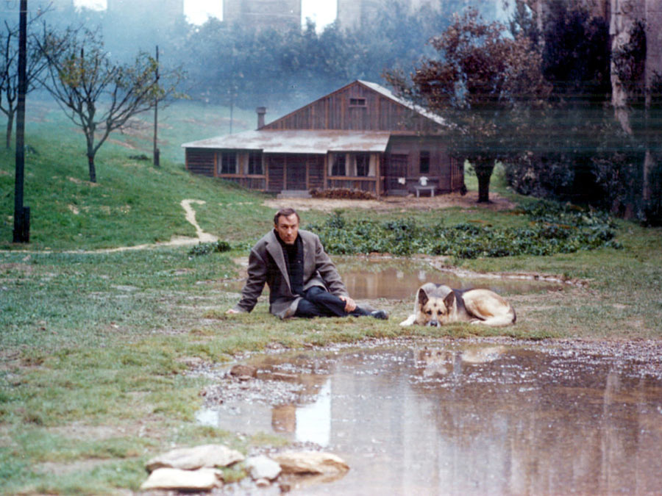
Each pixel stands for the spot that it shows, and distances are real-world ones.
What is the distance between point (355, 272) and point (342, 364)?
8732 millimetres

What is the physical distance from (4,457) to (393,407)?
111 inches

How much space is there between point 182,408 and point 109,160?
33.8 m

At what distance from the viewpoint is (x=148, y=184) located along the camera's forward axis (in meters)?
32.4

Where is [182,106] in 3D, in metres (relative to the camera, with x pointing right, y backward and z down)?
(-12.50, -62.95, -11.86)

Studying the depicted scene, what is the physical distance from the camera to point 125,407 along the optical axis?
207 inches

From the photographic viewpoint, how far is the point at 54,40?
32665 mm

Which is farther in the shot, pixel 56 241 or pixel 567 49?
pixel 567 49

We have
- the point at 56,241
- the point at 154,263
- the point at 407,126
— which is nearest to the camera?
the point at 154,263

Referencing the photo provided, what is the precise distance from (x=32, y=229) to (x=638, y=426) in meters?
19.8

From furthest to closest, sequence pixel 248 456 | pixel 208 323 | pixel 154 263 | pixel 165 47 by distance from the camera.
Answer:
1. pixel 165 47
2. pixel 154 263
3. pixel 208 323
4. pixel 248 456

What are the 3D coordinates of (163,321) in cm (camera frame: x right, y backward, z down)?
(-204, -914, 90)

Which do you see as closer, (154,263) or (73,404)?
(73,404)

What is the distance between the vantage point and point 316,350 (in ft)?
25.6

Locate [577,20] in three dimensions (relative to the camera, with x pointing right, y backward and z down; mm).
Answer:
(10852, -32968, -10057)

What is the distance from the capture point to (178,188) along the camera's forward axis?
110 feet

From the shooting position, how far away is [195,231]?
24.2 metres

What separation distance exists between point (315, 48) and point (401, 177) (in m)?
23.0

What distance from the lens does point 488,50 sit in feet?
114

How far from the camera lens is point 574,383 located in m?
6.61

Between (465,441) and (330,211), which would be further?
(330,211)

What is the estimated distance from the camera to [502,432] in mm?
5212

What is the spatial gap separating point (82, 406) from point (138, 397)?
1.56 feet
